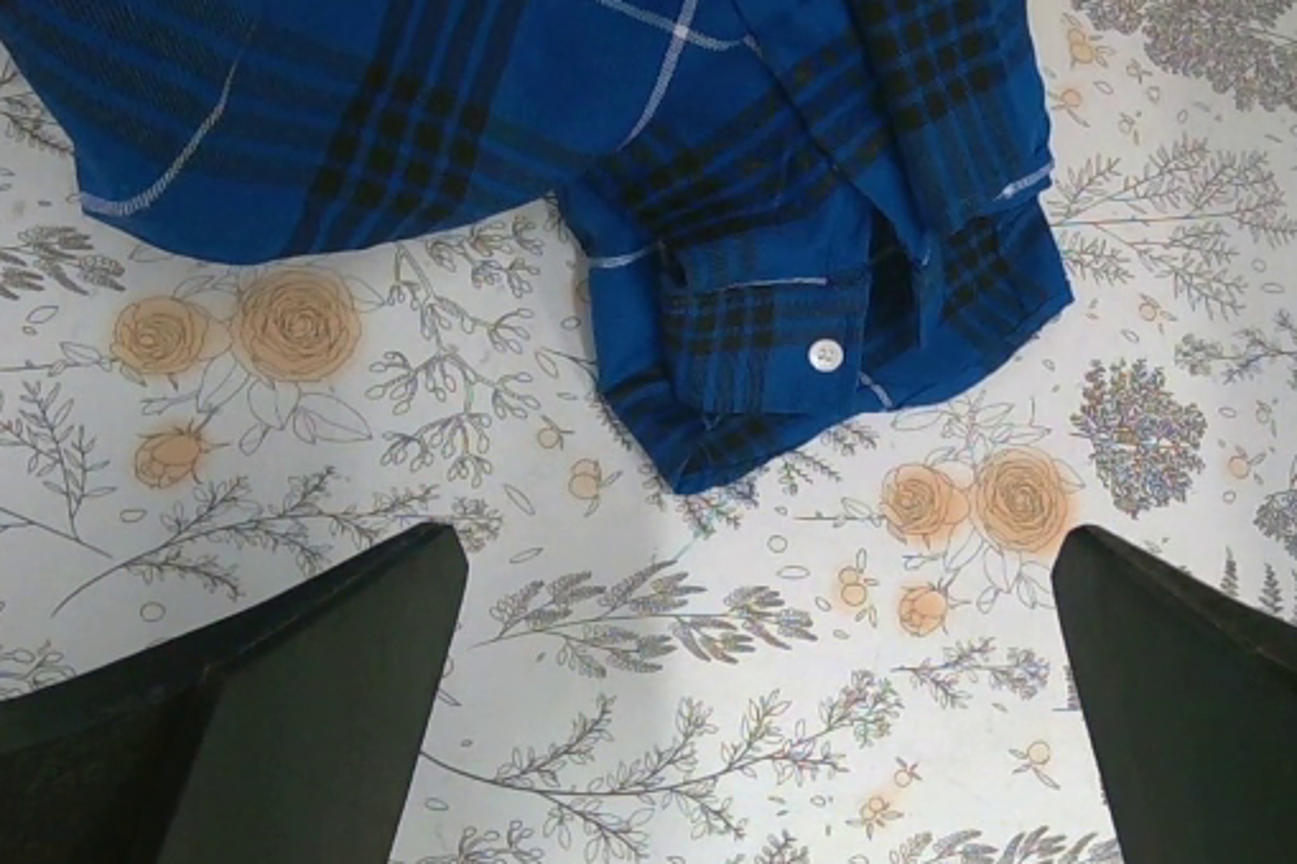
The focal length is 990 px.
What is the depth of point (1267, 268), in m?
0.42
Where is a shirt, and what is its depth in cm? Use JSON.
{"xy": [307, 24], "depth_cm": 21.0}
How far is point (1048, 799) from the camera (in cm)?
34.8
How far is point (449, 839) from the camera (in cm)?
30.2
